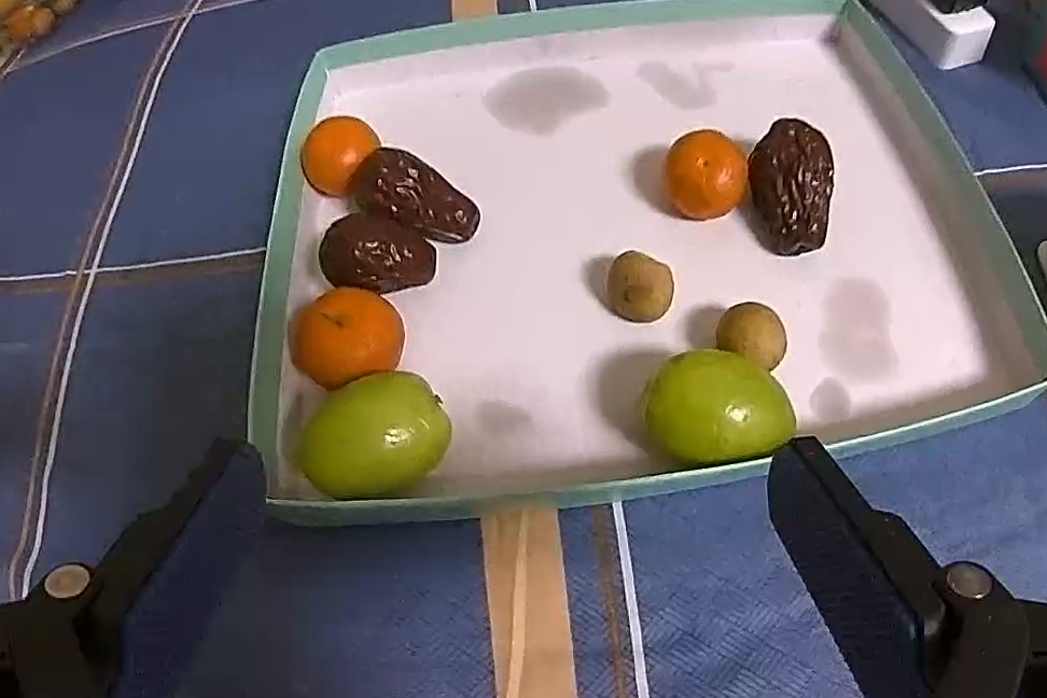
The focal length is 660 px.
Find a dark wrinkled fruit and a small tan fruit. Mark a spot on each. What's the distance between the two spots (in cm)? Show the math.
Dark wrinkled fruit: at (793, 159), depth ≈ 24.4 cm
Small tan fruit: at (637, 285), depth ≈ 23.4 cm
Offset in the image plane ≈ 8.3 cm
Depth offset = 24.4 − 23.4 = 1.0 cm
Total distance = √(offset in the image plane² + depth offset²) = √(8.3² + 1.0²) = 8.4 cm
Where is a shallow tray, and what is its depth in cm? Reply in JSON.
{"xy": [554, 115], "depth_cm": 31.1}
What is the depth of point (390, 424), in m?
0.20
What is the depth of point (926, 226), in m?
0.25
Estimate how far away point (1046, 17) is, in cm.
28.5
